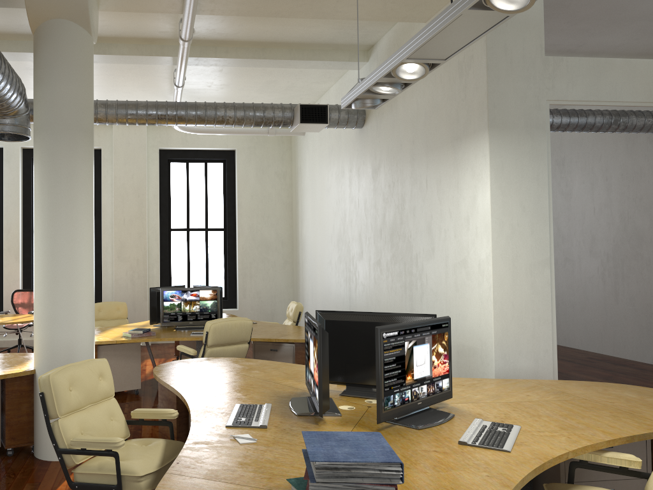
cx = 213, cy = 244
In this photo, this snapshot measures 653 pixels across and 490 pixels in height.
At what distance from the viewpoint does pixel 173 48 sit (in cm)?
731

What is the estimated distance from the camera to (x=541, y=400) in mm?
3602

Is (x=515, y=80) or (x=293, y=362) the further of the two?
(x=293, y=362)

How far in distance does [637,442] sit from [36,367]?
425cm

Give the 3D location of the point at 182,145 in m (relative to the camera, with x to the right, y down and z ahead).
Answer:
(-0.64, -2.04, 11.55)

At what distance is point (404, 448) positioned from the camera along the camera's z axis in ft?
8.89

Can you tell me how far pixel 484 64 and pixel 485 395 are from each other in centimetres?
289

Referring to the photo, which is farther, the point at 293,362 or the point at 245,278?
the point at 245,278

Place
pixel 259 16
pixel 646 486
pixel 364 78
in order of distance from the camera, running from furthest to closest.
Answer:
1. pixel 259 16
2. pixel 364 78
3. pixel 646 486

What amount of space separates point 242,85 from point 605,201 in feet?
21.1

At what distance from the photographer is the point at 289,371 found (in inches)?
183

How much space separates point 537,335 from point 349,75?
189 inches

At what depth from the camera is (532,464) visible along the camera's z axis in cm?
249

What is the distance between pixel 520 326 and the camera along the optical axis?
486 cm

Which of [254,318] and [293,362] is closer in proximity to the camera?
[293,362]

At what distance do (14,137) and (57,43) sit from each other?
243 cm

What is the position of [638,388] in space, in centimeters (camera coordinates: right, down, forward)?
(293, 99, 391)

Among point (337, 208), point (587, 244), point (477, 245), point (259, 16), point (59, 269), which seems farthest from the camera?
point (587, 244)

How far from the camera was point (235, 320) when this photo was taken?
6194mm

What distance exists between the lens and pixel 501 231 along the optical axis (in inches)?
192

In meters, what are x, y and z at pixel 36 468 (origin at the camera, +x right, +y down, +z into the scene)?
(-1.42, 1.79, 4.53)

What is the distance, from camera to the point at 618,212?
9.24 meters

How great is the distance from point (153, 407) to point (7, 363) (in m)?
1.90
